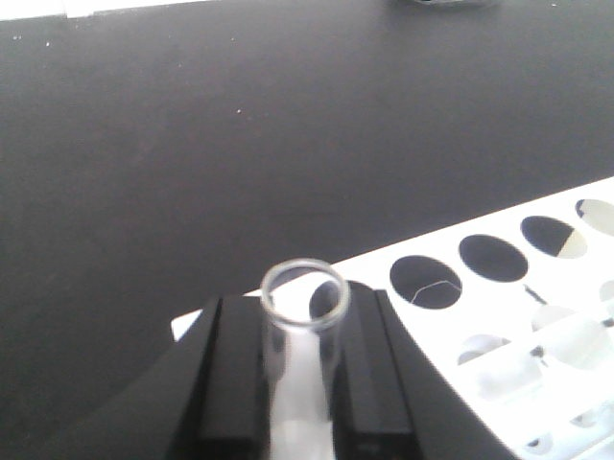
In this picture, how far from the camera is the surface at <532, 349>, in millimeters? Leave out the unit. 141
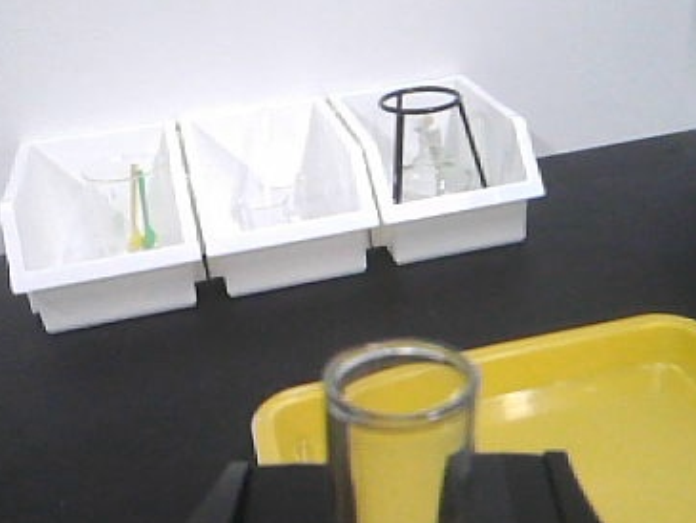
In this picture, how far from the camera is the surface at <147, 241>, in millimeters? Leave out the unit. 939
